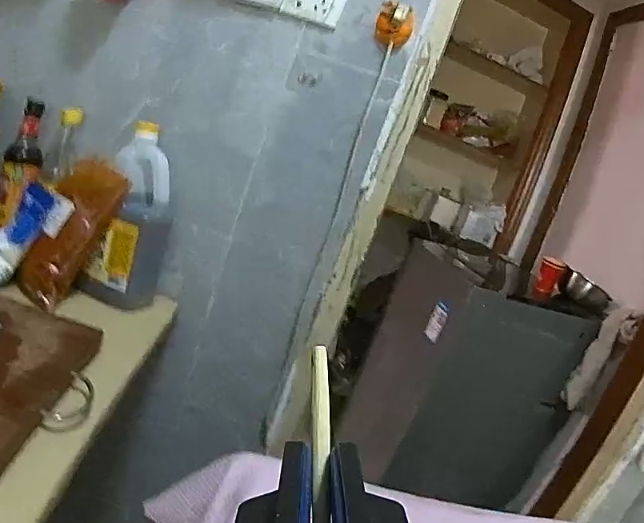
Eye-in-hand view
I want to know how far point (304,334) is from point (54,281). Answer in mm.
391
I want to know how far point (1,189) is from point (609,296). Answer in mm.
1529
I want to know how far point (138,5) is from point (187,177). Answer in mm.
284
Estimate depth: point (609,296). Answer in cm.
131
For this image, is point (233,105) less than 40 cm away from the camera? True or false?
False.
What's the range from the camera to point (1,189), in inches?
24
